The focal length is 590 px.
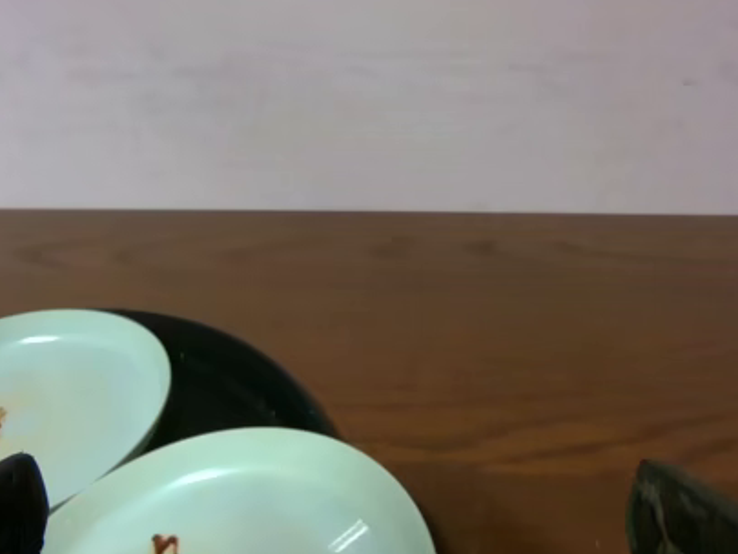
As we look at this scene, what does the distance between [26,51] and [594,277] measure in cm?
53.8

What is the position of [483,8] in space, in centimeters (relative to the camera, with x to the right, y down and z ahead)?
(9.7, -22.8, 51.6)

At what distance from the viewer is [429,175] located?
587mm

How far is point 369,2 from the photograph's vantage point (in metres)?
0.51

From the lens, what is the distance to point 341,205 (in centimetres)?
59.9

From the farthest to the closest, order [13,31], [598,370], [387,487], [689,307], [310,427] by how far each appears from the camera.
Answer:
[13,31] → [689,307] → [598,370] → [310,427] → [387,487]

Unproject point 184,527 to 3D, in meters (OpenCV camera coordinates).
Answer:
(-0.079, 0.107, 0.244)

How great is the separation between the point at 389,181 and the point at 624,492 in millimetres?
372

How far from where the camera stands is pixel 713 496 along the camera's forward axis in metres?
0.09

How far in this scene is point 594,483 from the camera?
29.6 cm

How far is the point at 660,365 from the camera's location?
0.38 metres

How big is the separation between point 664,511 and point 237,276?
410 millimetres

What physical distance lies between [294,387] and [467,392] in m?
0.10

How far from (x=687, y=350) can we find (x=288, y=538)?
0.29 metres

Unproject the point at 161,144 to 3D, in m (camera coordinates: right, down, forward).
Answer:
(-0.204, -0.130, 0.571)

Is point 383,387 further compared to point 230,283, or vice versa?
point 230,283

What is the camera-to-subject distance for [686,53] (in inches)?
21.16

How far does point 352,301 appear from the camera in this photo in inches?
17.29

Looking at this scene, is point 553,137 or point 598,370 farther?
point 553,137

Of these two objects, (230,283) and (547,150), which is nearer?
(230,283)

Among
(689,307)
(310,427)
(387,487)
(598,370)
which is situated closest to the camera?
(387,487)

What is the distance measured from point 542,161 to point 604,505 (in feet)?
1.22

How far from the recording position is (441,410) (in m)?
0.34
